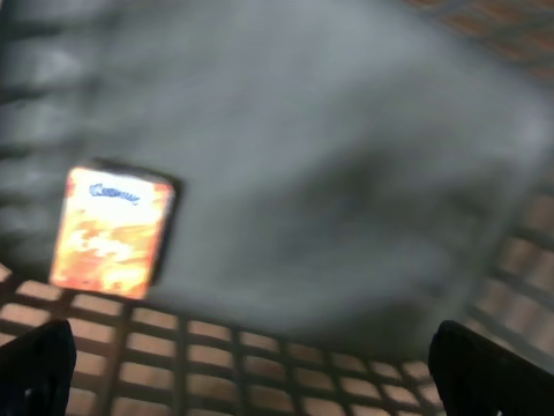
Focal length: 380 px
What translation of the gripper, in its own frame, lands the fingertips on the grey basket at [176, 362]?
41 millimetres to the left, 98 millimetres down, 80 millimetres forward
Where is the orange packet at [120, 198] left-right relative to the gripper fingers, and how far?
71 millimetres to the left
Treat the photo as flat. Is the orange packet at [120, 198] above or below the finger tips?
above
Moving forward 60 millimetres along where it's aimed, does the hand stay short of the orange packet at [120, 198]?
yes
